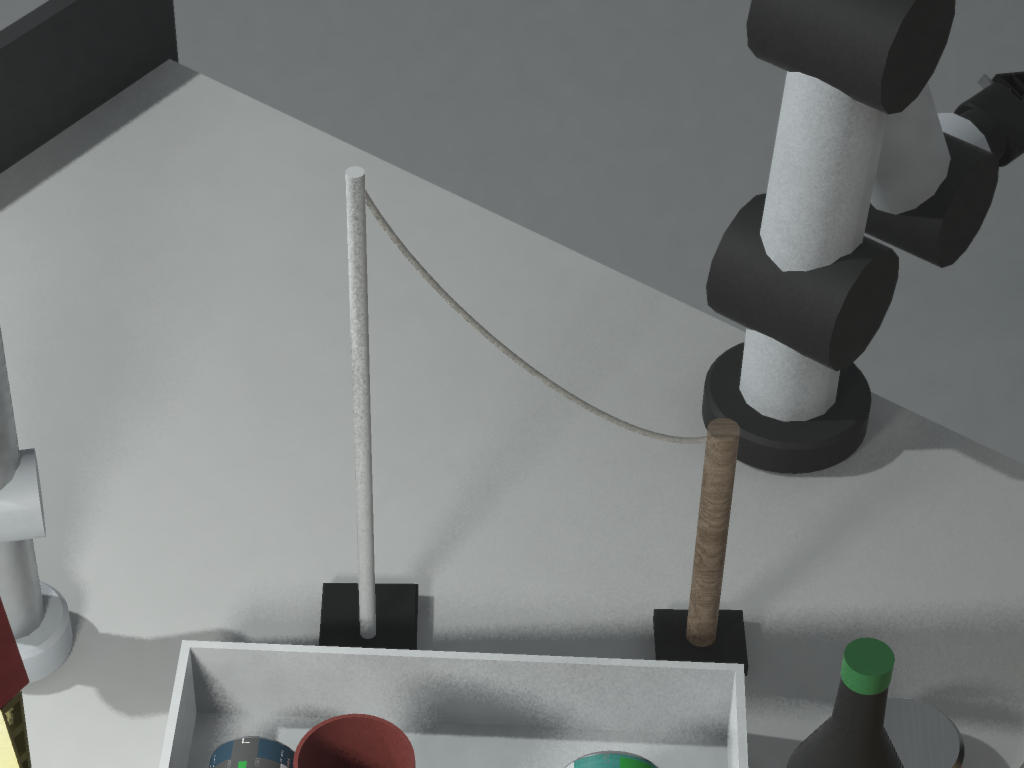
- what depth is the spot at <14, 183> at
- ~223 cm.
- Is it more than 400 cm from the camera to the spot at <782, 318>? Yes or no?
- No.
- Distance, the spot at <323, 343> to the spot at <740, 0>?
- ~207 cm.
- Report the depth value at the spot at <501, 686>.
- ~174 cm.
